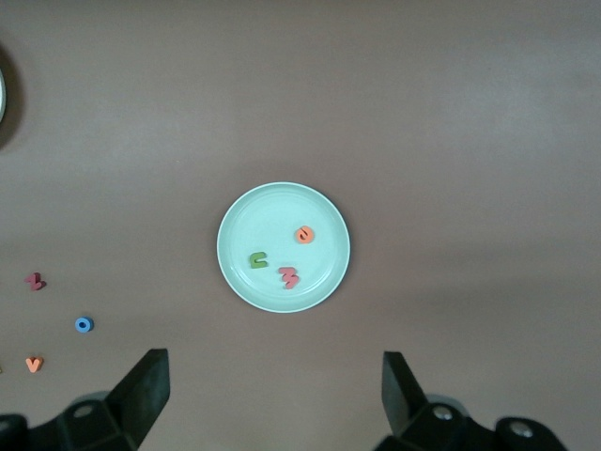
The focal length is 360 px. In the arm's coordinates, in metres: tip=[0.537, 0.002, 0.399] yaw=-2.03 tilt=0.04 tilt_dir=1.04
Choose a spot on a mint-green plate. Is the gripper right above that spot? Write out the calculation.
Mint-green plate: at (261, 223)
Going straight down, the gripper lands at: (302, 236)
Gap right in the image ≈ -0.063 m
Gap up in the image ≈ 0.021 m
Image right, in the arm's axes = (cos(yaw), sin(yaw)) = (cos(-2.03), sin(-2.03)) = (-0.443, -0.896)
Image up, in the arm's axes = (-sin(yaw), cos(yaw)) = (0.896, -0.443)
Move = gap right × image right + gap up × image up = -0.063 × (-0.443, -0.896) + 0.021 × (0.896, -0.443) = (0.047, 0.047) m
Target = tip + move = (0.537, 0.002) + (0.047, 0.047) = (0.584, 0.049) m
Length of the move = √(0.047² + 0.047²) = 0.066 m
Lined up (within 0.02 m)? 0.066 ≥ 0.02, so no
